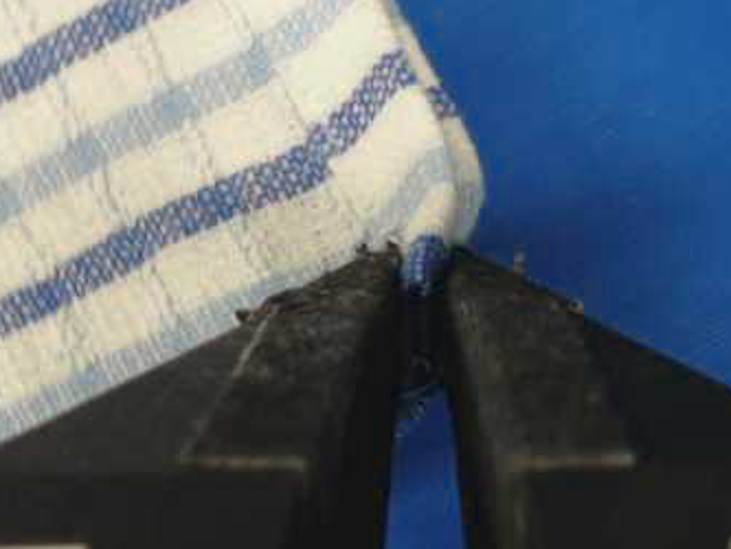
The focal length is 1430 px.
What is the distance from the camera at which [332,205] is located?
0.18m

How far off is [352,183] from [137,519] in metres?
0.10

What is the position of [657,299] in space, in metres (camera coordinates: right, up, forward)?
(0.043, -0.004, 0.207)

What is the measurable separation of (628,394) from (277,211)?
0.08 meters

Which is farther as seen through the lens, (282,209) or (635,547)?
(282,209)

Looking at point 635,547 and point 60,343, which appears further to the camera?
point 60,343

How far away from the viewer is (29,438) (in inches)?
3.80

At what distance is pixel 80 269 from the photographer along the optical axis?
0.18 meters

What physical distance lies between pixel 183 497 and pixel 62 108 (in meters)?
0.11

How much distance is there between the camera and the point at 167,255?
182 mm

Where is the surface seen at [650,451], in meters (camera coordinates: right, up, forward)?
(0.018, -0.011, 0.091)

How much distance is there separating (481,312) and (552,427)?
0.03 m

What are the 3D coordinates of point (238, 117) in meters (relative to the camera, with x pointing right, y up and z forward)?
(-0.016, 0.020, 0.185)

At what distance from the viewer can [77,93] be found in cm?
19.1

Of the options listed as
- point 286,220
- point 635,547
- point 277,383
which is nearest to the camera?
point 635,547

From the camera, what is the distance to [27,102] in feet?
0.63

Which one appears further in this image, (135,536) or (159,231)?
(159,231)

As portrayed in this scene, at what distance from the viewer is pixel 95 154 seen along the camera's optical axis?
0.619 feet

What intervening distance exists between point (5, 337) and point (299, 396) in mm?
90

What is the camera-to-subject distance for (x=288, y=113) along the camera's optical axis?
0.602ft

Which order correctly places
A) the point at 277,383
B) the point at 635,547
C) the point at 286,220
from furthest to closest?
the point at 286,220 > the point at 277,383 > the point at 635,547

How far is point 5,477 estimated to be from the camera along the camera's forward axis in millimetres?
89

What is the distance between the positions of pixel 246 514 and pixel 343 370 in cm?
2.9
